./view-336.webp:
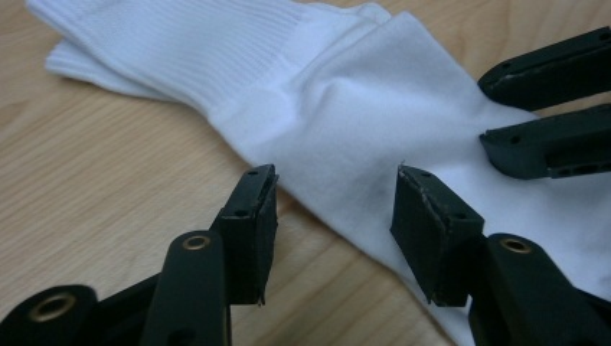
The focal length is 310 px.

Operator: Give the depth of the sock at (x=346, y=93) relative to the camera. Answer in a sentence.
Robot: Its depth is about 101 millimeters.
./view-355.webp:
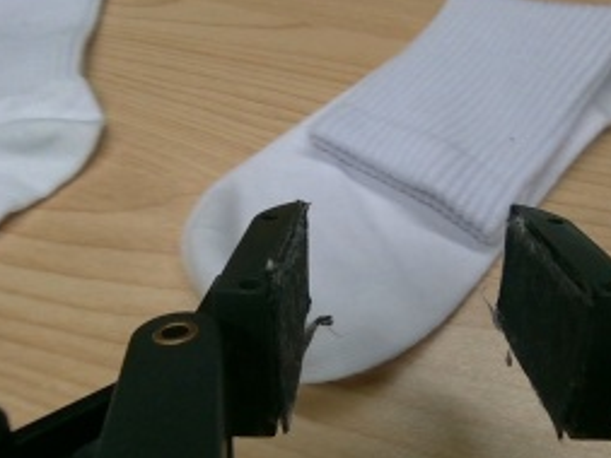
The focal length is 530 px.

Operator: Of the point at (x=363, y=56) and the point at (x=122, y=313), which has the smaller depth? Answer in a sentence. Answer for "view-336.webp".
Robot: That's the point at (x=122, y=313).
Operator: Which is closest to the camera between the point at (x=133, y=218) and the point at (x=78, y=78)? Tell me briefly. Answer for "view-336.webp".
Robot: Going with the point at (x=133, y=218).
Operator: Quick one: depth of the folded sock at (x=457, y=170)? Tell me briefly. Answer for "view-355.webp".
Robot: About 153 millimeters.
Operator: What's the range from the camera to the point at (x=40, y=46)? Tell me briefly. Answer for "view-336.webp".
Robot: Approximately 149 millimeters.
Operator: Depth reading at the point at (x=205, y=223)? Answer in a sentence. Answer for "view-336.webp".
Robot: I'd say 112 millimeters.
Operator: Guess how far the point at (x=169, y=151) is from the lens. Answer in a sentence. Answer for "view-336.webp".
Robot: I'd say 125 millimeters.
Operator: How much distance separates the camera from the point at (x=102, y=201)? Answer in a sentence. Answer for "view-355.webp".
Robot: That's 181 millimeters.
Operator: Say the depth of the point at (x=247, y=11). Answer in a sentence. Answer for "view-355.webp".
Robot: The camera is 236 millimeters from the point at (x=247, y=11).
